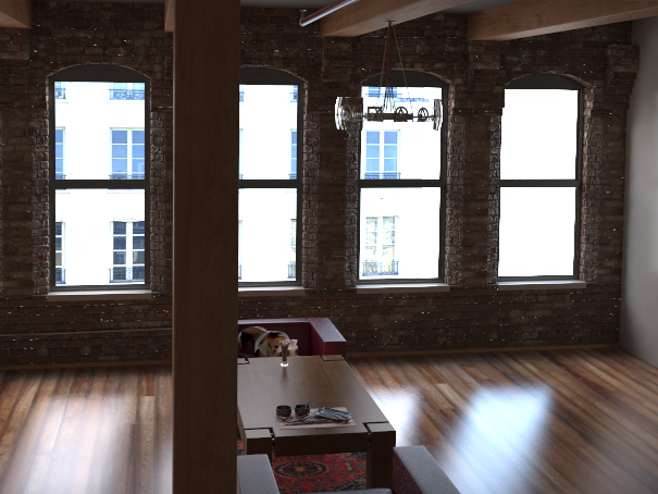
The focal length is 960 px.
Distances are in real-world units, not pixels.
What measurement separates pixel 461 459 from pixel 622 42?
4885 millimetres

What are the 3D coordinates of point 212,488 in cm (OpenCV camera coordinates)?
(-54, 111, 459)

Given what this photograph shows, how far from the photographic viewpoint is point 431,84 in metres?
9.54

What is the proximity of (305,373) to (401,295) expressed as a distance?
9.04ft

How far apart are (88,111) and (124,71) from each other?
509mm

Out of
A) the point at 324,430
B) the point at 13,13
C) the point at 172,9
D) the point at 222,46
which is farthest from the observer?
the point at 13,13

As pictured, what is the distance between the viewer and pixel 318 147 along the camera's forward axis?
928cm

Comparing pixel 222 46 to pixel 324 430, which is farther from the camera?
pixel 324 430

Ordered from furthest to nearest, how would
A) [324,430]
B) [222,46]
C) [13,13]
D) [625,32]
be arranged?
1. [625,32]
2. [13,13]
3. [324,430]
4. [222,46]

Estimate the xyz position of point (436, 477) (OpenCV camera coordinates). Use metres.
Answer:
(0.56, 1.18, 5.09)

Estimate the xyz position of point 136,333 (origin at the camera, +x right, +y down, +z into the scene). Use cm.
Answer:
(-182, 81, 923)

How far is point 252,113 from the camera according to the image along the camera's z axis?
30.5 feet

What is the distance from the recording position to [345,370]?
7.18m

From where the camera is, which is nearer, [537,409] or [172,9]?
[172,9]

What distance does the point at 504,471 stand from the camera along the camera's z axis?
677 cm

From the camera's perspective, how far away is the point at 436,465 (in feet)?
17.2

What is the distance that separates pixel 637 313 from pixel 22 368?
5988 millimetres

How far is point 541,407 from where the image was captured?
815cm

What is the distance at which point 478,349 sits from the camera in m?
9.86

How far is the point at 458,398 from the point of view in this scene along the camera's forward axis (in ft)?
27.4

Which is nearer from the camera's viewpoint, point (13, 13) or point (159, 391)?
point (13, 13)

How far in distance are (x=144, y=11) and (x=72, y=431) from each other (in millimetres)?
3791

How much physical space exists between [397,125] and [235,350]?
282cm
